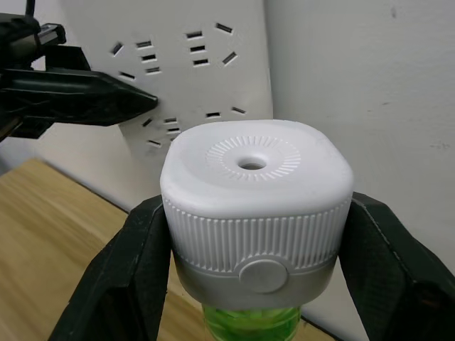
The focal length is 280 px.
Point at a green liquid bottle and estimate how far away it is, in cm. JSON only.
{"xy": [252, 325], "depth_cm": 9.0}
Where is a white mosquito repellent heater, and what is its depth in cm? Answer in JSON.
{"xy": [256, 177], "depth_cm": 7.7}
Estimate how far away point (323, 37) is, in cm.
16.3
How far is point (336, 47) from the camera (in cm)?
16.3
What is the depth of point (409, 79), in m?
0.153
